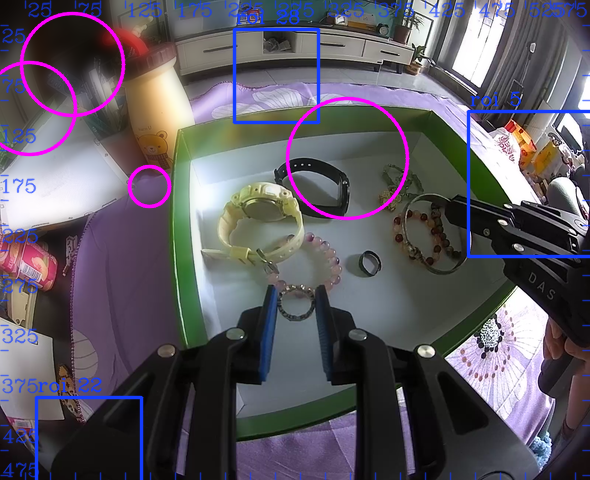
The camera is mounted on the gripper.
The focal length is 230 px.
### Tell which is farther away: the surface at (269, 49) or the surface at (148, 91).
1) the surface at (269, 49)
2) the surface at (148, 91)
1

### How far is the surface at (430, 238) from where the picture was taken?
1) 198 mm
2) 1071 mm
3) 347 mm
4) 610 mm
1

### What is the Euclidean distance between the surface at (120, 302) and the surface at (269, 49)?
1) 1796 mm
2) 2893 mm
1

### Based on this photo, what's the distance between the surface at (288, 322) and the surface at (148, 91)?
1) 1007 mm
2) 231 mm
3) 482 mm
2

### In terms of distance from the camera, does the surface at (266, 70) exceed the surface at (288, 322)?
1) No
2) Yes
2

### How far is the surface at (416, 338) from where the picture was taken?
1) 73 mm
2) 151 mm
2

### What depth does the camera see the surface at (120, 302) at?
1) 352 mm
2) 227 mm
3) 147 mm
3

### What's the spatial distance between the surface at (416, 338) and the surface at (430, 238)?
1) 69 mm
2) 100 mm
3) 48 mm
2

